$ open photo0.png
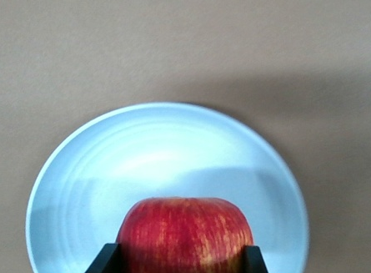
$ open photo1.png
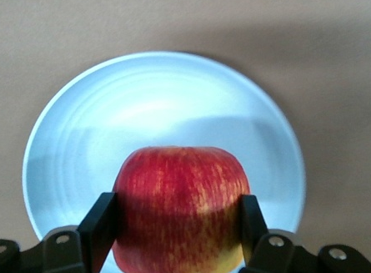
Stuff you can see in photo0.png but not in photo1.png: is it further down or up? up
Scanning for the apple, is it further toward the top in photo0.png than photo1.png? no
